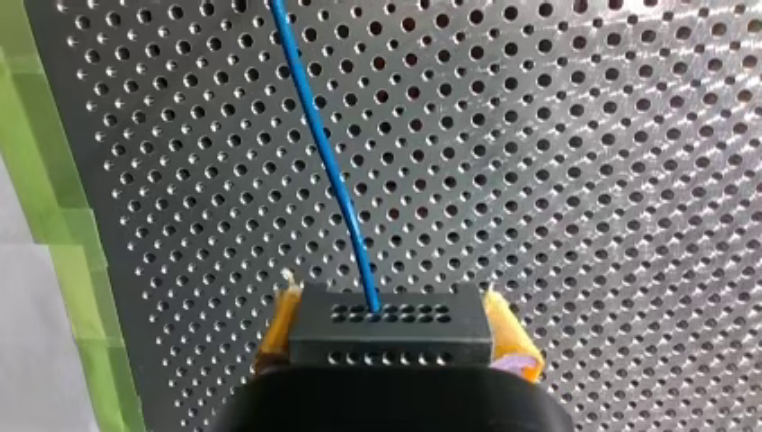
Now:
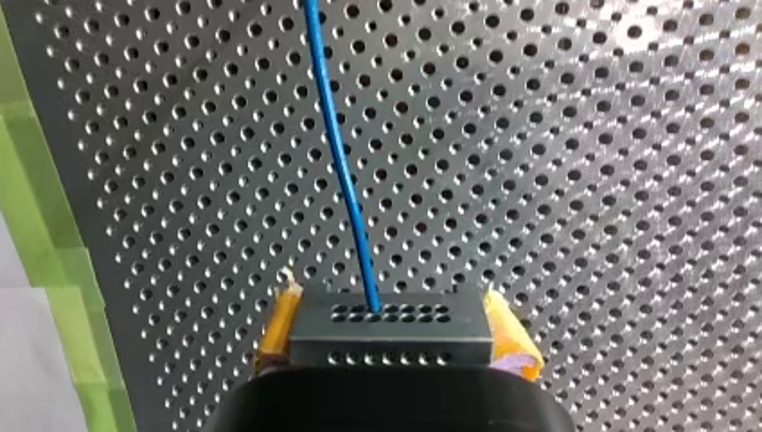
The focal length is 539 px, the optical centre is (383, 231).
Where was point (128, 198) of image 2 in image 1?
[135, 163]
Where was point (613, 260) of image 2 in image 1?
[602, 255]
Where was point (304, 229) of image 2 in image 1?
[309, 206]
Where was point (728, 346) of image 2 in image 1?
[700, 342]
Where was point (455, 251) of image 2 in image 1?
[453, 236]
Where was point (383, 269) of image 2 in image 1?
[383, 249]
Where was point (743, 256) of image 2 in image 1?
[724, 260]
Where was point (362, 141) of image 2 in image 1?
[371, 123]
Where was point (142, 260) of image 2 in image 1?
[147, 224]
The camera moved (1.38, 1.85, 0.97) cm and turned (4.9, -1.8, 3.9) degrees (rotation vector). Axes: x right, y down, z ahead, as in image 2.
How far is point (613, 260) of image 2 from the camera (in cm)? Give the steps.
Match in image 1: (602, 255)
Lens distortion: small
Without the rotation = (602, 255) rotated by (-4.9, 1.8, -3.9) degrees = (626, 286)
Parallax in y = 286 - 260 = 26 px
Pixels from centre = 286 - 231 = 55 px
Depth = (focal length · move down - pixels from centre · move ahead) / parallax = (539 · 1.85 - 55 · 0.97) / 26 = (997.15 - 53.35) / 26 = 943.8 / 26 = 36.3 cm
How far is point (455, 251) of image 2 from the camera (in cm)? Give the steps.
Match in image 1: (453, 236)
Lens distortion: small
Without the rotation = (453, 236) rotated by (-4.9, 1.8, -3.9) degrees = (472, 277)
Parallax in y = 277 - 251 = 26 px
Pixels from centre = 277 - 231 = 46 px
Depth = (focal length · move down - pixels from centre · move ahead) / parallax = (539 · 1.85 - 46 · 0.97) / 26 = (997.15 - 44.62) / 26 = 952.53 / 26 = 36.6 cm
